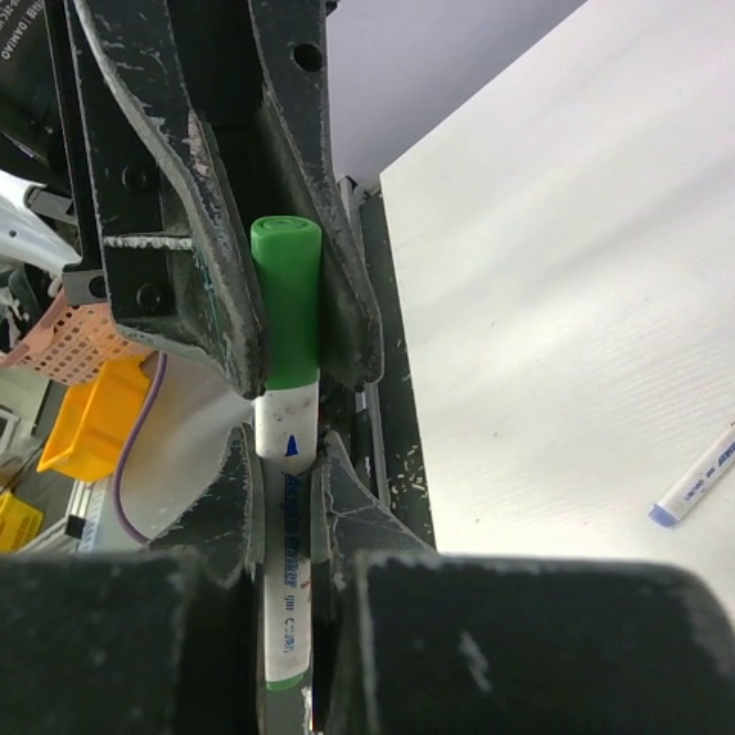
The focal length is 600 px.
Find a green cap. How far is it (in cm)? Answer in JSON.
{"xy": [285, 241], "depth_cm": 9.7}
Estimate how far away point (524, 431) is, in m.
0.382
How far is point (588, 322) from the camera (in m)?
0.384
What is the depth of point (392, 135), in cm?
69.6
